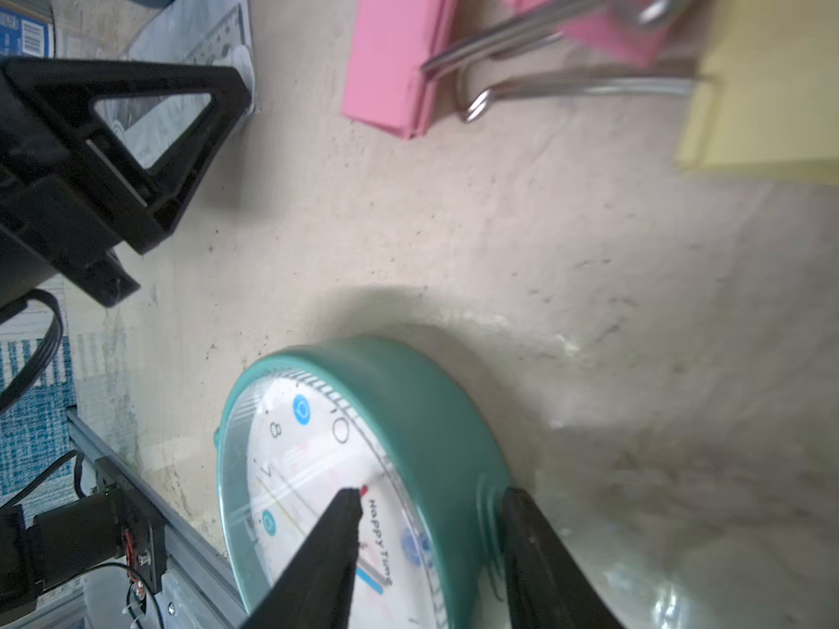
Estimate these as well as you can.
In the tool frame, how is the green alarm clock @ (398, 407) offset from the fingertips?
Move 1.0 cm to the left, 2.1 cm up and 1.5 cm forward.

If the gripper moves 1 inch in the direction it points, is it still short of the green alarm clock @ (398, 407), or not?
no

